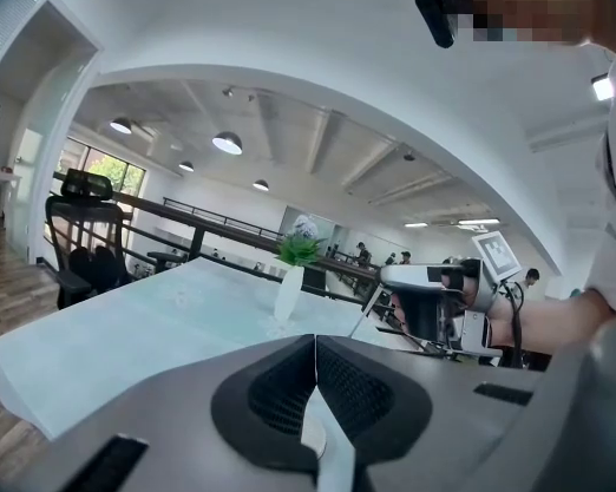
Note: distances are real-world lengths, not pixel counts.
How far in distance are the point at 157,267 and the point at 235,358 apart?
1.172m

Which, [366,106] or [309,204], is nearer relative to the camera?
[366,106]

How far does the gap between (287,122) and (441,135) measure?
3656 millimetres

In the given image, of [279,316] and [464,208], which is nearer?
[279,316]

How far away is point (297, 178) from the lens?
574.6 cm

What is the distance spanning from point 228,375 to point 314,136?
4.918 m

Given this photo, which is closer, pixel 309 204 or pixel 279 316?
pixel 279 316

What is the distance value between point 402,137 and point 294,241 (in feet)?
4.707

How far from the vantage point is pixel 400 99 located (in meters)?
1.097

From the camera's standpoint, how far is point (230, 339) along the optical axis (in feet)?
1.412

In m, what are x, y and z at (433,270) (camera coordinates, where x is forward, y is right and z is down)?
(0.188, 0.153, 0.030)

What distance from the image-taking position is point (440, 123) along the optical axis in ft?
3.761

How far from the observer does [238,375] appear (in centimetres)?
6.3

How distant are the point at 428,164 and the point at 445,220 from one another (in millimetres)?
2380

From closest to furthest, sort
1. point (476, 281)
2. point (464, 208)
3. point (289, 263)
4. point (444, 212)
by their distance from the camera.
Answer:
point (476, 281) < point (289, 263) < point (464, 208) < point (444, 212)

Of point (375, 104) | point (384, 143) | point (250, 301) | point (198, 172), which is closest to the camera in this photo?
point (250, 301)

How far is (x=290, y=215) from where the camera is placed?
602.2 centimetres

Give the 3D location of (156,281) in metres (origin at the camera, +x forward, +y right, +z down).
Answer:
(0.543, -0.560, 0.129)

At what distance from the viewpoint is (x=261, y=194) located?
5.815 m

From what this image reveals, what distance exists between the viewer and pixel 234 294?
706 mm

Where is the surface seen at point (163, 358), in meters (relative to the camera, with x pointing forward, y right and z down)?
(0.276, -0.302, 0.231)

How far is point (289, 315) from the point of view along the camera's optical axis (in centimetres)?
68.8

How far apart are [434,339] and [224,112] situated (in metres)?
5.248
